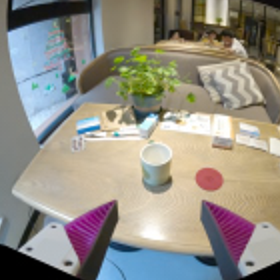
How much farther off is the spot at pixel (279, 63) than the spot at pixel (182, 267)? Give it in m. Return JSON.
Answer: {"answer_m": 1.776}
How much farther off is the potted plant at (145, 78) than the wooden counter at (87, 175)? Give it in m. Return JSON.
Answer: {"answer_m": 0.114}
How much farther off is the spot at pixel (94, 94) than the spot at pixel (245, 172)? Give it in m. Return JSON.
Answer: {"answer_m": 0.924}
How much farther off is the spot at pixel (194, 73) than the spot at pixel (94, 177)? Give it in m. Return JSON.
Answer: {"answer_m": 0.960}
